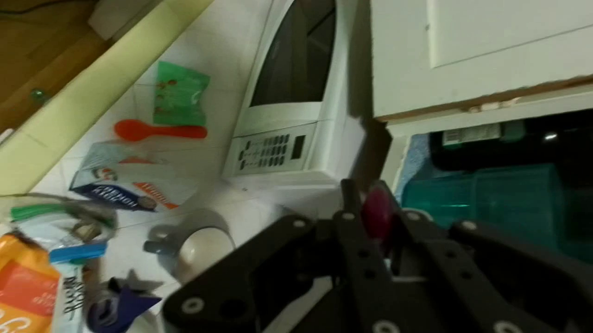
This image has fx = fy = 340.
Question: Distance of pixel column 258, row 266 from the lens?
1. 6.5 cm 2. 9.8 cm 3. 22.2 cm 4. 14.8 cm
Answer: 2. 9.8 cm

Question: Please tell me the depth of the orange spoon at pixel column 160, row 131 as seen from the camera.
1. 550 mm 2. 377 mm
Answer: 1. 550 mm

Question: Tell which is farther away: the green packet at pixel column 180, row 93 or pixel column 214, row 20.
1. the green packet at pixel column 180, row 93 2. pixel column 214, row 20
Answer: 2. pixel column 214, row 20

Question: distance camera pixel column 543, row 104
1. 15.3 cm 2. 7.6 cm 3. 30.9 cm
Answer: 3. 30.9 cm

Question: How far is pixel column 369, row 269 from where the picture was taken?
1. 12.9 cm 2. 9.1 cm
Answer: 2. 9.1 cm

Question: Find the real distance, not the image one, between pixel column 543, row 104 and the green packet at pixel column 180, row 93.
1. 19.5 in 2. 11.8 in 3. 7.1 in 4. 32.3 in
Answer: 1. 19.5 in

